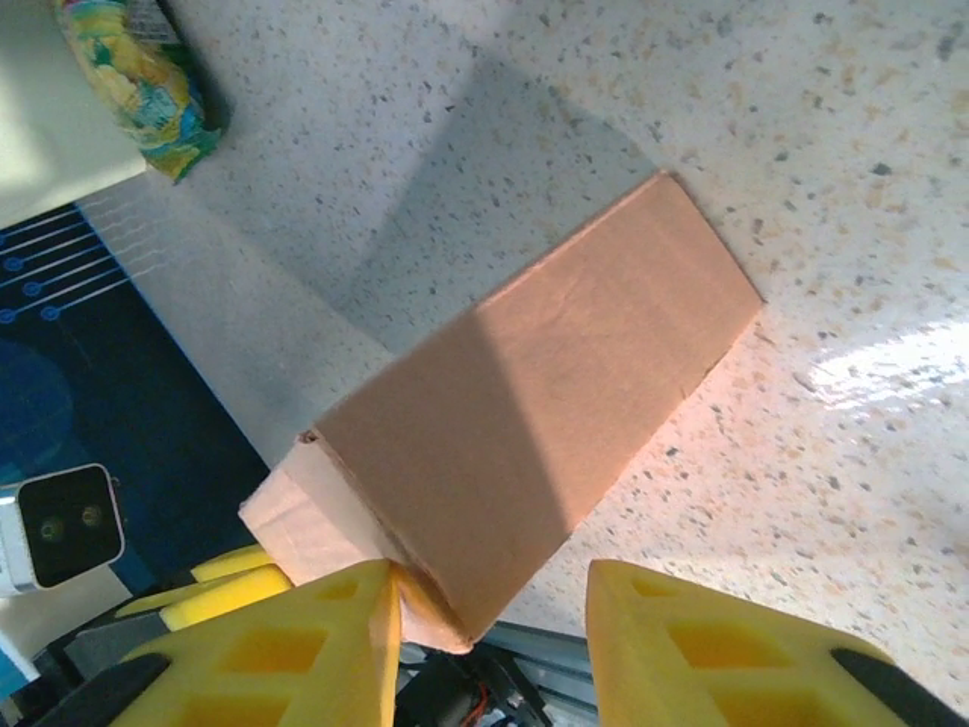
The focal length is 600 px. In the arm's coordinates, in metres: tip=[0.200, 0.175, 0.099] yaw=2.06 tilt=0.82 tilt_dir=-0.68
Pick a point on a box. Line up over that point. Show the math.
Box: at (459, 468)
Going straight down, the gripper lands at: (527, 558)
Gap right in the image ~ -0.015 m
Gap up in the image ~ 0.012 m
Image right, in the arm's axes = (cos(yaw), sin(yaw)) = (cos(2.06), sin(2.06)) = (-0.470, 0.883)
Image up, in the arm's axes = (-sin(yaw), cos(yaw)) = (-0.883, -0.470)
Move = gap right * image right + gap up * image up = -0.015 * (-0.470, 0.883) + 0.012 * (-0.883, -0.470) = (-0.004, -0.019) m
Goal = tip + move = (0.200, 0.175) + (-0.004, -0.019) = (0.196, 0.156) m
Distance to move = sqrt((-0.004)**2 + (-0.019)**2) = 0.019 m
Lined up before the move (within 0.02 m)? 0.019 < 0.02, so yes
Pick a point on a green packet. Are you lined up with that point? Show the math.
Green packet: at (132, 56)
Going straight down, the gripper lands at: (527, 558)
Gap right in the image ~ -0.268 m
Gap up in the image ~ 0.019 m
Image right, in the arm's axes = (cos(yaw), sin(yaw)) = (cos(2.06), sin(2.06)) = (-0.470, 0.883)
Image up, in the arm's axes = (-sin(yaw), cos(yaw)) = (-0.883, -0.470)
Move = gap right * image right + gap up * image up = -0.268 * (-0.470, 0.883) + 0.019 * (-0.883, -0.470) = (0.109, -0.246) m
Goal = tip + move = (0.200, 0.175) + (0.109, -0.246) = (0.309, -0.071) m
Distance to move = sqrt(0.109**2 + (-0.246)**2) = 0.269 m
Lined up (within 0.02 m)? 0.269 >= 0.02, so no
